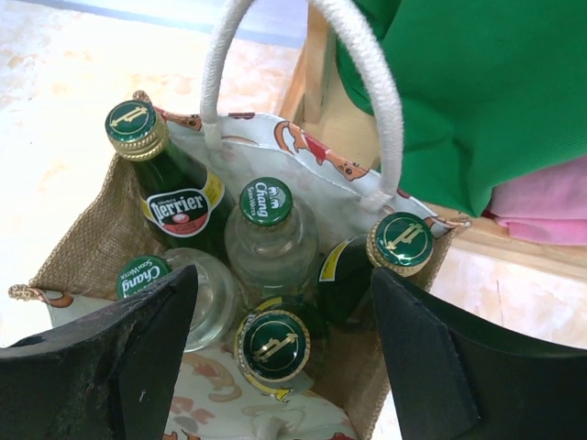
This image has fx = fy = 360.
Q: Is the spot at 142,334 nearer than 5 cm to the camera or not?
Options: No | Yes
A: No
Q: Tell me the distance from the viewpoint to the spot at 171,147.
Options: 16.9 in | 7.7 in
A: 7.7 in
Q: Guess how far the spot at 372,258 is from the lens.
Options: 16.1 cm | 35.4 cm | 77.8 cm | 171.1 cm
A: 16.1 cm
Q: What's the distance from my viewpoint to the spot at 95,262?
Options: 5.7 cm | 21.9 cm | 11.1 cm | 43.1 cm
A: 21.9 cm
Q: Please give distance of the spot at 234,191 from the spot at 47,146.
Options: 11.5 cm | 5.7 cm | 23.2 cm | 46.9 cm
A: 23.2 cm
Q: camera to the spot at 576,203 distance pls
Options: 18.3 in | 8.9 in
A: 8.9 in
